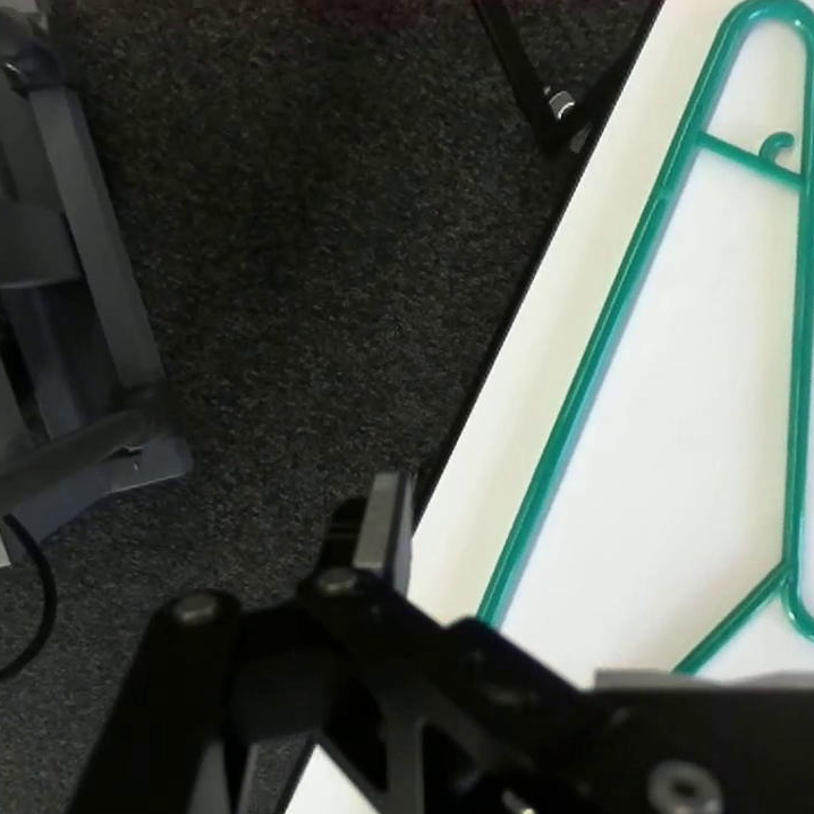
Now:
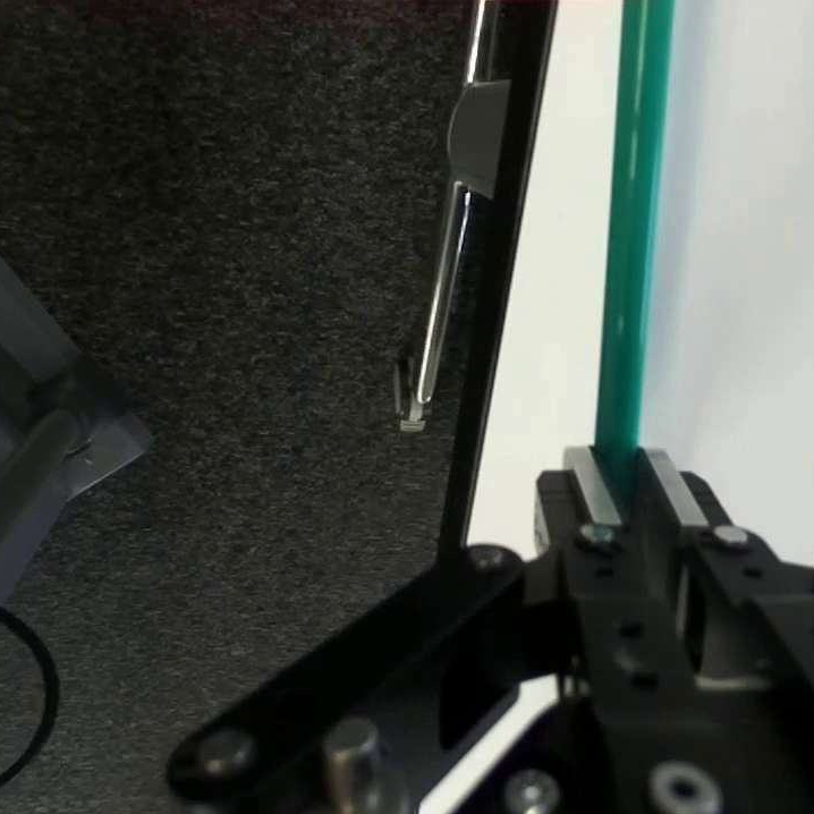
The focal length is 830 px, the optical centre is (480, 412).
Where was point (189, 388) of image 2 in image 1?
[237, 437]
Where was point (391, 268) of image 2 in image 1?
[437, 390]
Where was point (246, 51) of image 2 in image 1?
[381, 193]
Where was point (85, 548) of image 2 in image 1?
[93, 549]
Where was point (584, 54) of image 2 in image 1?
[606, 158]
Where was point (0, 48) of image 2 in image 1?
[201, 137]
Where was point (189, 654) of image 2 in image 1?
hidden
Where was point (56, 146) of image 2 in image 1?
[211, 217]
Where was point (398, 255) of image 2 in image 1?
[446, 382]
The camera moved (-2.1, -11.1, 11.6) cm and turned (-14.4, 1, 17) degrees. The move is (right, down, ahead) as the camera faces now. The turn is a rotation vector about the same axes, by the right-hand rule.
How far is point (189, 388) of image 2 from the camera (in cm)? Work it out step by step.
Match in image 1: (237, 437)
Lens distortion: small
Without the rotation = (237, 437) rotated by (14.4, -1, -17) degrees = (205, 303)
Disparity in y = 303 - 388 = -85 px
Pixels from centre = 303 - 412 = -109 px
Depth = (focal length · move down - pixels from centre · move ahead) / disparity = (830 · (-11.1) - (-109) · 11.6) / (-85) = (-9213 - (-1264.4)) / (-85) = -7948.6 / (-85) = 93.5 cm
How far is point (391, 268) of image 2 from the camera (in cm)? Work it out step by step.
Match in image 1: (437, 390)
Lens distortion: small
Without the rotation = (437, 390) rotated by (14.4, -1, -17) degrees = (384, 195)
Disparity in y = 195 - 268 = -73 px
Pixels from centre = 195 - 412 = -217 px
Depth = (focal length · move down - pixels from centre · move ahead) / disparity = (830 · (-11.1) - (-217) · 11.6) / (-73) = (-9213 - (-2517.2)) / (-73) = -6695.8 / (-73) = 91.7 cm
